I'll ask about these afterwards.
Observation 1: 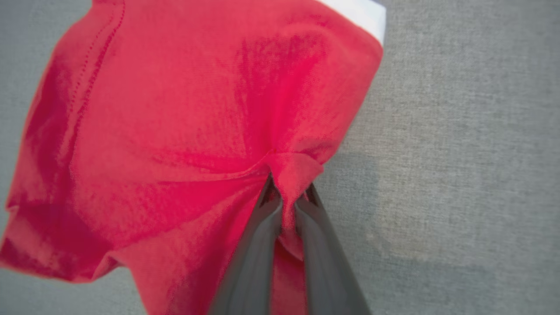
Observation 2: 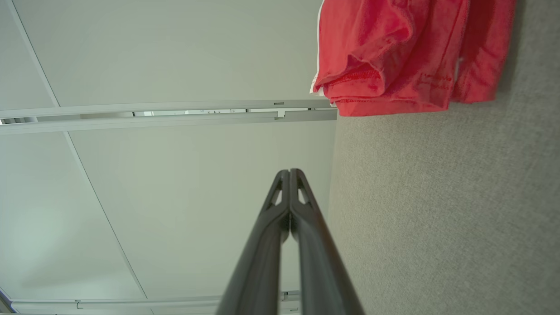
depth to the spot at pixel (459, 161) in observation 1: 11.0 cm
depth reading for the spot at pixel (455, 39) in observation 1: 11.5 cm
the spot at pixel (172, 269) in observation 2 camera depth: 101.1 cm
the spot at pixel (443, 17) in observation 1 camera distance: 11.7 cm
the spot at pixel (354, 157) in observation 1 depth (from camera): 12.1 cm
